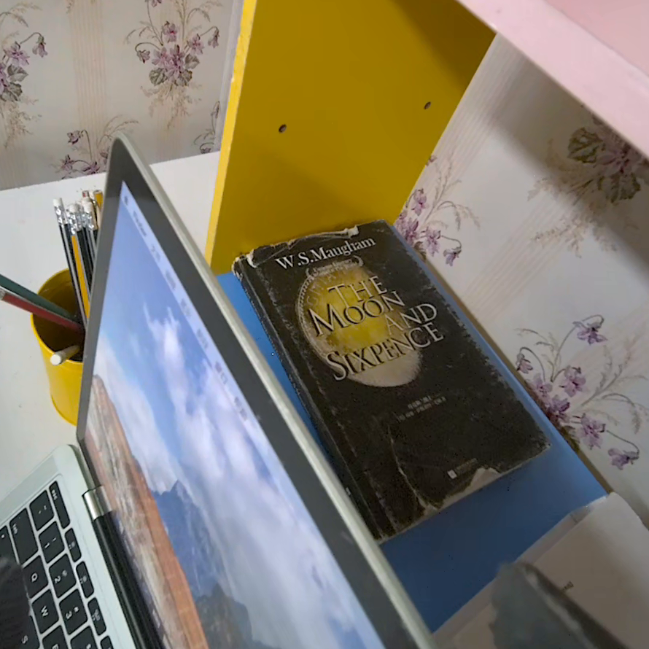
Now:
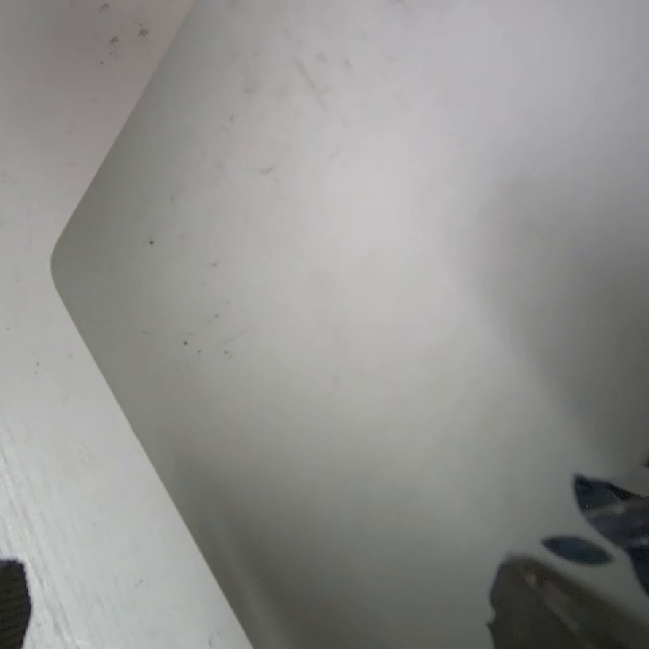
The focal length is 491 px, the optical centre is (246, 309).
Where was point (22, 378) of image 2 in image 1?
out of view
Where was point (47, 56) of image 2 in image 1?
out of view
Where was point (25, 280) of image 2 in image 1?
out of view
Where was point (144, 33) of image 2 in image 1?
out of view
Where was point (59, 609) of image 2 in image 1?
out of view
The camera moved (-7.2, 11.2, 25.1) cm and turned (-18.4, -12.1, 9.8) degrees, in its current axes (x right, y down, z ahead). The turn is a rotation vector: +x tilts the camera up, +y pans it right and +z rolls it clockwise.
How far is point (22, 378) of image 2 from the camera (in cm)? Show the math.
Same point in image 1: out of view, so can't triangulate
Estimated depth ≈ 18.9 cm
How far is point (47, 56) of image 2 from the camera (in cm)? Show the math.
Same point in image 1: out of view, so can't triangulate
Estimated depth ≈ 23.7 cm
